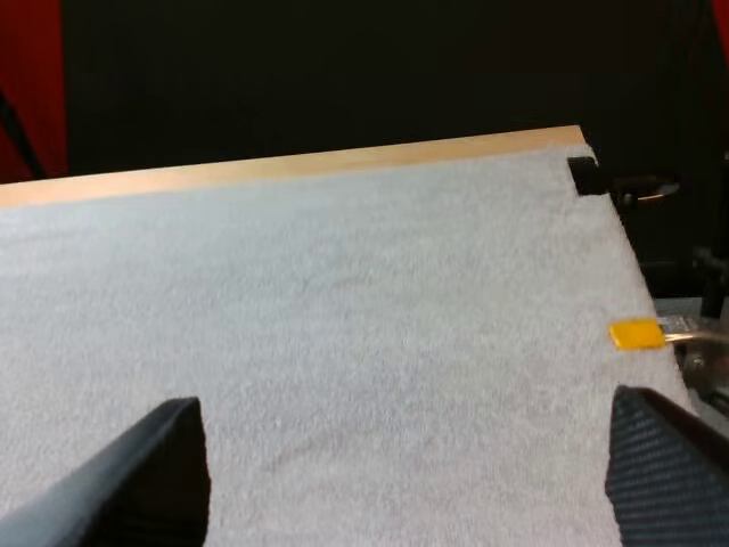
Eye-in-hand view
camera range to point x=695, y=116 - 109.5 cm.
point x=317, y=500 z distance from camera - 41.6 cm.
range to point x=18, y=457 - 47.4 cm.
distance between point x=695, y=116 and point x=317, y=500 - 95.1 cm.
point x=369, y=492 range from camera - 41.6 cm.
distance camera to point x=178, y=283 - 60.4 cm.
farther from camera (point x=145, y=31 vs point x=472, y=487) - Point x=145, y=31.
